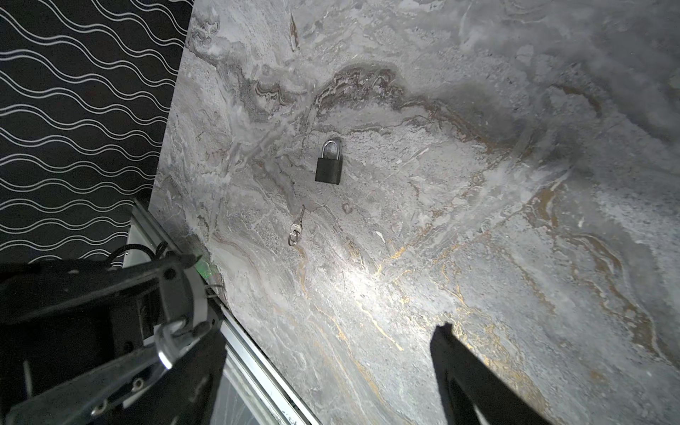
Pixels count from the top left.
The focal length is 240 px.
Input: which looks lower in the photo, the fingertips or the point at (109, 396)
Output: the point at (109, 396)
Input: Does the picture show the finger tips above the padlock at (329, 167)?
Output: no
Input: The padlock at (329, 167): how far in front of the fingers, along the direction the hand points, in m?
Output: 0.215
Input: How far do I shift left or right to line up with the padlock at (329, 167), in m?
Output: 0.005 to the right
